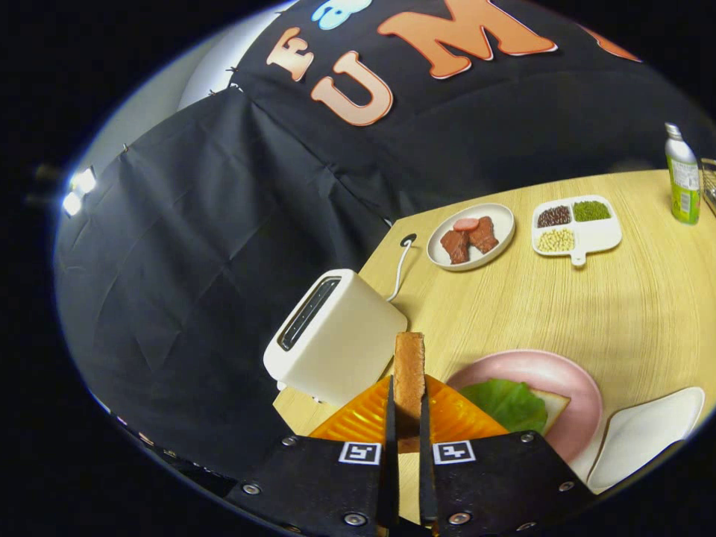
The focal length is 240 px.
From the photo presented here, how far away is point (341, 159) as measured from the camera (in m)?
1.01

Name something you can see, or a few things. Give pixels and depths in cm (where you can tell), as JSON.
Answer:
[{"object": "leafy greens", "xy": [506, 403], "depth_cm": 18.2}, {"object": "wooden table", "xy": [655, 298]}, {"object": "pink plate", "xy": [566, 373], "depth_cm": 15.6}, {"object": "empty white tray", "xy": [644, 436]}, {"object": "white toaster", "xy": [342, 339], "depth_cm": 33.2}, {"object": "green bottle", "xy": [683, 179]}]

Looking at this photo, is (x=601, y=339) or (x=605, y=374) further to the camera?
(x=601, y=339)

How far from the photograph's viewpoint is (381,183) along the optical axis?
1040mm

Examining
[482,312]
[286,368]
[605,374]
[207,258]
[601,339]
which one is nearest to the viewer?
[605,374]

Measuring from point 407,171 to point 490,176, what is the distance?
1.108 feet

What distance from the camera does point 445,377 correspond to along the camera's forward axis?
0.29m

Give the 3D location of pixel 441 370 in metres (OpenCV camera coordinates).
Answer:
(0.113, 0.166, 0.303)

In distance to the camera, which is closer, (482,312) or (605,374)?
(605,374)

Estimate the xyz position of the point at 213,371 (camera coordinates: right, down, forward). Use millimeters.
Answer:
(-585, 427, 744)

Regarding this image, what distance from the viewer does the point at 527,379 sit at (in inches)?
7.67

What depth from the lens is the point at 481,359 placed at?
243mm

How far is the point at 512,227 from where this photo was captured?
1.241 feet

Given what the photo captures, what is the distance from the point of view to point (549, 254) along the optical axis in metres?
0.29

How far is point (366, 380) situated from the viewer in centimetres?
34.8

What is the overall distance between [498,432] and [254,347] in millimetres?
951

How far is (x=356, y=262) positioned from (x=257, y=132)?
0.92 metres

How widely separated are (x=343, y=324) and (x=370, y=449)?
0.905 feet
